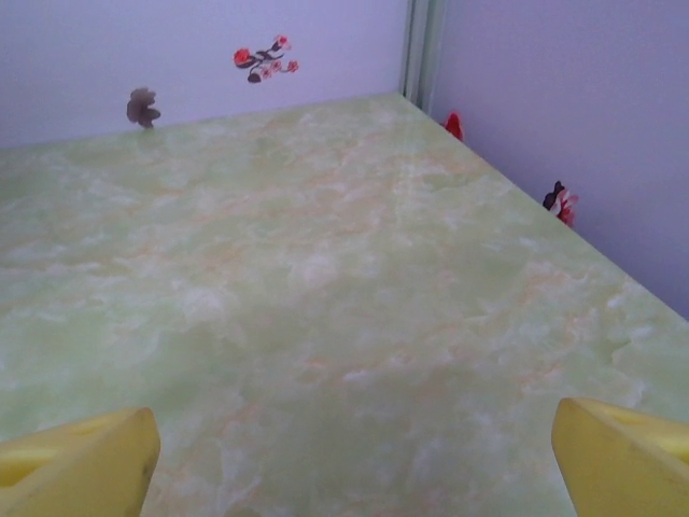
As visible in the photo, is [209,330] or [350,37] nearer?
[209,330]

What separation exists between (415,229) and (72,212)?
27.5 cm

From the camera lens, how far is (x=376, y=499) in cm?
18.2

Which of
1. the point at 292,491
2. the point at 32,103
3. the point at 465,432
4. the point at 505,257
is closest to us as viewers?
the point at 292,491

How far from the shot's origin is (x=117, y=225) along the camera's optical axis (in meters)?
0.323

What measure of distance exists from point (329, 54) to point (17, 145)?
1.112ft

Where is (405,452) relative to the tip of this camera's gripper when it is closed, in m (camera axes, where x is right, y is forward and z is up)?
(0.026, 0.104, -0.055)

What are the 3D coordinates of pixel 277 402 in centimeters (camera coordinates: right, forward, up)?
(-3.6, 21.6, -7.4)

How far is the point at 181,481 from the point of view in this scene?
7.34 inches

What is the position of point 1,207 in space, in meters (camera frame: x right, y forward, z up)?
(-0.283, 0.339, 0.042)

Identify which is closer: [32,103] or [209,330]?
[209,330]

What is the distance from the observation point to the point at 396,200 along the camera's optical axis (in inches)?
13.90

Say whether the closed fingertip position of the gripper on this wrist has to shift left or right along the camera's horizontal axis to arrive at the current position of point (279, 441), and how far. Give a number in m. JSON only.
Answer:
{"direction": "left", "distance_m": 0.035}

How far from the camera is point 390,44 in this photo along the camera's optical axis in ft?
1.622

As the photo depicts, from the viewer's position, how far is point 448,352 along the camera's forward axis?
0.240 metres

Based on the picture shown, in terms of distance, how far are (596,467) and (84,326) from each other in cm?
26.8

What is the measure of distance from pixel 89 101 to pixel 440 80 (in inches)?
15.15

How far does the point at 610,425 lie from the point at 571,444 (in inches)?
0.57

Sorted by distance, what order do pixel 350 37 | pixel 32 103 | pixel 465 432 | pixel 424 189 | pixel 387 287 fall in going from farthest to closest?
pixel 350 37, pixel 32 103, pixel 424 189, pixel 387 287, pixel 465 432

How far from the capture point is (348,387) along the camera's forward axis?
0.733ft

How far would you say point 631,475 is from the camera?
0.069 metres

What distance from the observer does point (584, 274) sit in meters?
0.290

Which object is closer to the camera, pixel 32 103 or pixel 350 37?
pixel 32 103

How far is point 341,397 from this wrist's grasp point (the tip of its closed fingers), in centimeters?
13.1

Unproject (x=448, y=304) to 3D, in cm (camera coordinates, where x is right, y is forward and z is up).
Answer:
(6.4, 26.8, -2.9)

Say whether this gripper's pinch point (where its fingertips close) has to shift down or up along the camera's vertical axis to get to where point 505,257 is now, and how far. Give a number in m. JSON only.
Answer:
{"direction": "up", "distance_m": 0.037}

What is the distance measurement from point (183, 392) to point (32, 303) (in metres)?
0.129
